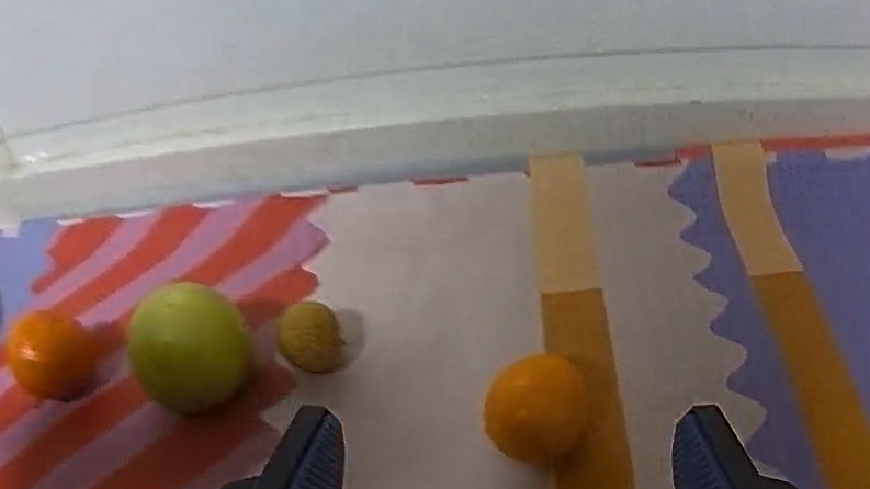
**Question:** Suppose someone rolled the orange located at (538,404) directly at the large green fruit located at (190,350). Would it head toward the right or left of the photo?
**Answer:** Left.

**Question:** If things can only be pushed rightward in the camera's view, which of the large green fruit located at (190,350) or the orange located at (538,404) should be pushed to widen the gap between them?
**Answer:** The orange.

